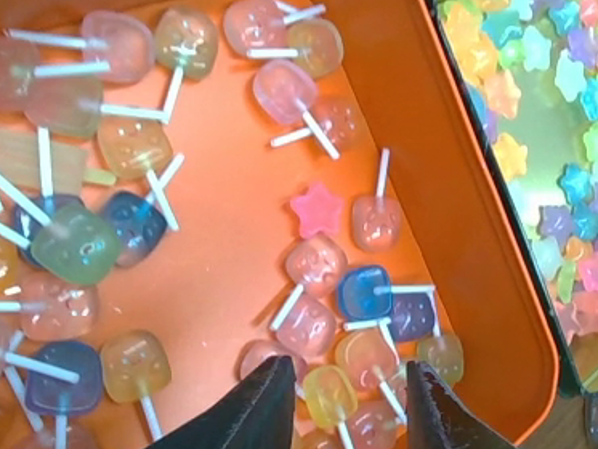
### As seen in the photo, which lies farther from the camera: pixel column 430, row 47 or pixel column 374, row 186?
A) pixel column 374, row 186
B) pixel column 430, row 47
A)

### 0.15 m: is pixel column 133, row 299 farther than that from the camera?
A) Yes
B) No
A)

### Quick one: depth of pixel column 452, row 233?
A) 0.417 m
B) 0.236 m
B)

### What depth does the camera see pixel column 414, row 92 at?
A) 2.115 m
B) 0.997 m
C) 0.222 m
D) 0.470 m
C)

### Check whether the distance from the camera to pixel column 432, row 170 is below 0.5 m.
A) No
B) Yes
B)

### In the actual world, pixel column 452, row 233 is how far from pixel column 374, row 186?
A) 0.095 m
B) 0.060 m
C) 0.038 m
C)

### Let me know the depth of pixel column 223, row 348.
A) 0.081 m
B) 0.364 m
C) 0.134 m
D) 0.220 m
D)

